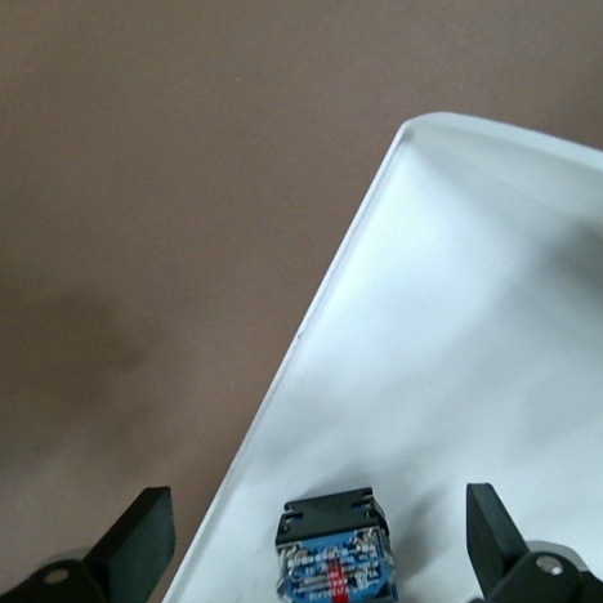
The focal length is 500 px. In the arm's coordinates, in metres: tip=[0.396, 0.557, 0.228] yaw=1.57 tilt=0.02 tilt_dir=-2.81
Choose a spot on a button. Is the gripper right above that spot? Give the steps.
Button: pixel (333, 557)
Spot straight below the gripper: (325, 449)
Offset right in the image ≈ 0.004 m
Offset up in the image ≈ -0.026 m
Image right, in the arm's axes = (cos(yaw), sin(yaw)) = (cos(1.57), sin(1.57)) = (0.001, 1.000)
Image up, in the arm's axes = (-sin(yaw), cos(yaw)) = (-1.000, 0.001)
Move = offset right × image right + offset up × image up = 0.004 × (0.001, 1.000) + (-0.026) × (-1.000, 0.001) = (0.026, 0.004) m
Goal = tip + move = (0.396, 0.557) + (0.026, 0.004) = (0.422, 0.561) m
Length of the move = √(0.026² + 0.004²) = 0.026 m
Lined up (within 0.02 m)? 0.026 ≥ 0.02, so no
